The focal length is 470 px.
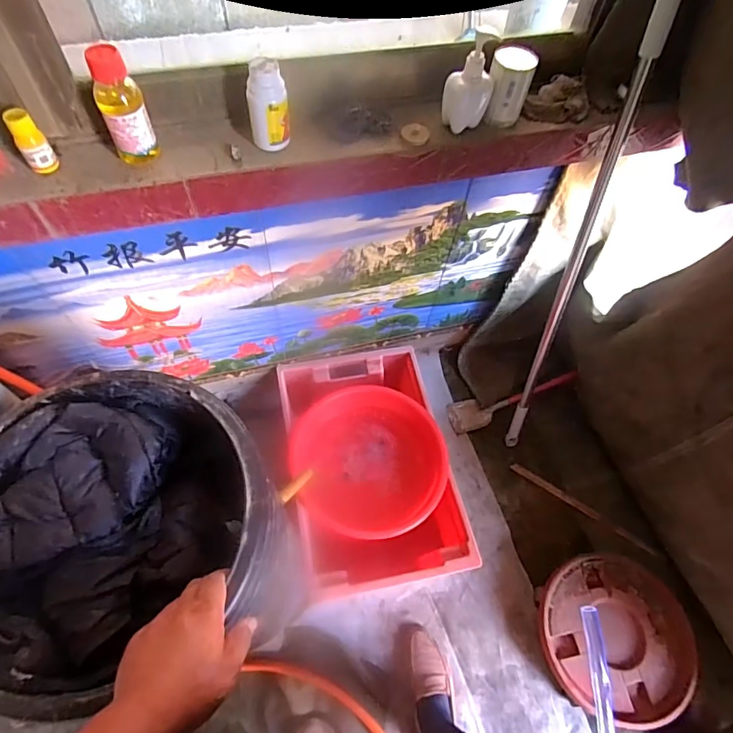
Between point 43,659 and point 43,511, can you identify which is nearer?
point 43,659

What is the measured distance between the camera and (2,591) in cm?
43.3

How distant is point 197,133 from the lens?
2.271ft

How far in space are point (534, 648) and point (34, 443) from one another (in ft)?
3.654

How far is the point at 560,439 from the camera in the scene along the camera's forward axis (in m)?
1.343

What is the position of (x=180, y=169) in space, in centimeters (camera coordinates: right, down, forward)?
(-26.2, -27.7, 66.6)

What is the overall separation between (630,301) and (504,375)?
438mm

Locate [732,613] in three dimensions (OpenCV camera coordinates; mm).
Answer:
(777, 523, 1002)

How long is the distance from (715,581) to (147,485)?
1.173 meters

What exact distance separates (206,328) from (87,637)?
26.91 inches

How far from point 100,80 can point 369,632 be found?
1.180m

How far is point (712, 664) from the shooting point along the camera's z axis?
1.093 metres

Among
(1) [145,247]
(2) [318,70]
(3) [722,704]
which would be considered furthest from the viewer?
(3) [722,704]

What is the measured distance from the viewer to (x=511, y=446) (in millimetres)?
1362

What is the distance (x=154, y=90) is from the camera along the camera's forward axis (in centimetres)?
63.9

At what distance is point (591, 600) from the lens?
1.105 m

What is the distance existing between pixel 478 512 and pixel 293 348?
0.651m

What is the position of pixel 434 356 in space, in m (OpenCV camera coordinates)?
(0.206, -0.031, 1.428)

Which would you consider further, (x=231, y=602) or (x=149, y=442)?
(x=149, y=442)

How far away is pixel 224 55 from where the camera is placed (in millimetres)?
636

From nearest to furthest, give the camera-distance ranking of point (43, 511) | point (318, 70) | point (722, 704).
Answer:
point (43, 511)
point (318, 70)
point (722, 704)

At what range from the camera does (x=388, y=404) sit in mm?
1221

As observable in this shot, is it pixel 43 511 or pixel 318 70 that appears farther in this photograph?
pixel 318 70
